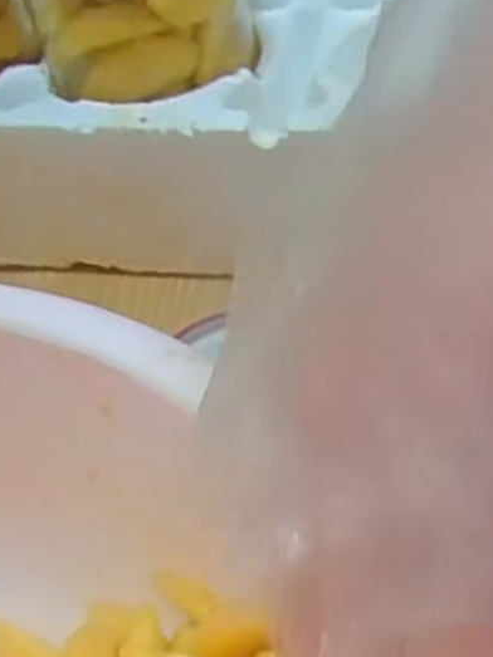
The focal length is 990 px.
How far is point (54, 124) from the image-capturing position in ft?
1.30

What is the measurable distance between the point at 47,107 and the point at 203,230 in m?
0.07

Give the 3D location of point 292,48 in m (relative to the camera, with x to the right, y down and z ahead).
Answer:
(0.020, -0.114, 0.431)

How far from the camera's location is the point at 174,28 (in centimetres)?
38.6

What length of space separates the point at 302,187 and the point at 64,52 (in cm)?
10.3

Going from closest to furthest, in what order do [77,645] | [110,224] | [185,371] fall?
[185,371] → [77,645] → [110,224]

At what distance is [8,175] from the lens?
41.8cm

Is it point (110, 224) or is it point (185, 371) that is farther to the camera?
point (110, 224)

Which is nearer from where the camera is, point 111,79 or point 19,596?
point 19,596

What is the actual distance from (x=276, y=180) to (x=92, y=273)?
3.99 inches

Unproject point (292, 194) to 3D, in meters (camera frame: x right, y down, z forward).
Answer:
(0.018, -0.051, 0.392)

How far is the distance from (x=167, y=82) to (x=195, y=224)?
0.05 metres

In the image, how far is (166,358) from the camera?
23.5 centimetres

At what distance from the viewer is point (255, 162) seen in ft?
1.26

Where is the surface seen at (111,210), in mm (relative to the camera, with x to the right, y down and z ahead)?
(-54, -46, 420)

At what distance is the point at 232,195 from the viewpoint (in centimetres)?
40.0

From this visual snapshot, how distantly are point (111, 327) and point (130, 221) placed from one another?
0.599 ft

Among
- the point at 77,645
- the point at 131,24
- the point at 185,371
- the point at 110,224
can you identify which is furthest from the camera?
the point at 110,224

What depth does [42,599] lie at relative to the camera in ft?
1.03

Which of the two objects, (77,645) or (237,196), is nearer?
(77,645)

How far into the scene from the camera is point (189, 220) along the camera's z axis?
1.363 feet

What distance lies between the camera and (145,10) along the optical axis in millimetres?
381
